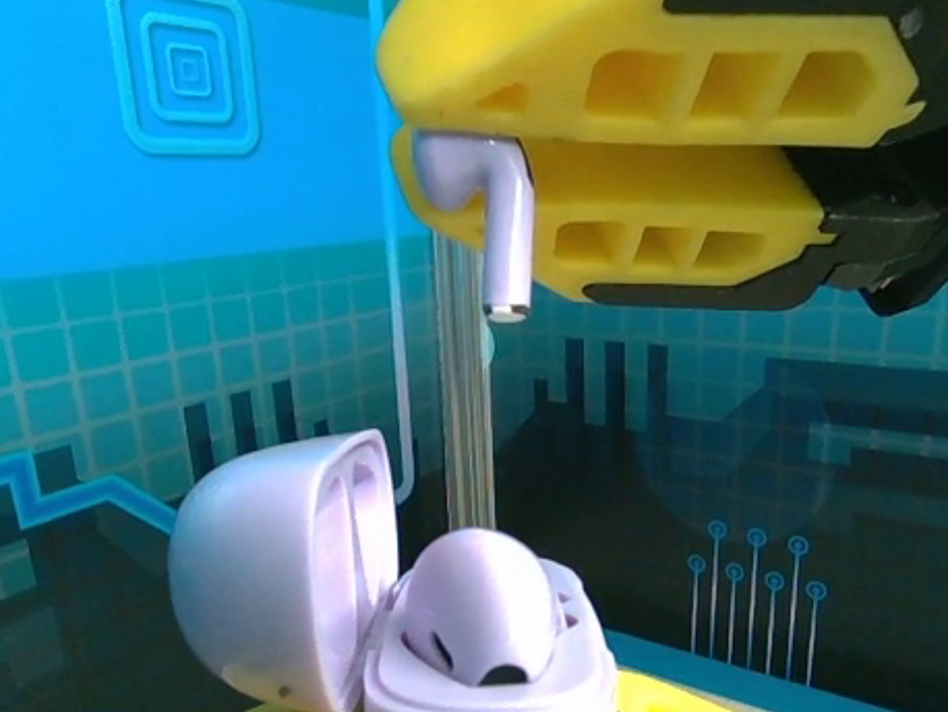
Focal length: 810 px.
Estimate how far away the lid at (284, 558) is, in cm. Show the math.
True size ≈ 2.1 cm
Endpoints: (284, 446), (284, 704)
Apparent size = 704 − 446 = 258 px
Distance = focal length × true size / apparent size = 810 × 2.1 / 258 = 6.6 cm
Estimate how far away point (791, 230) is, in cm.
12.1
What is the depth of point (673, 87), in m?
0.094
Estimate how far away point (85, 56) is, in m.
0.515
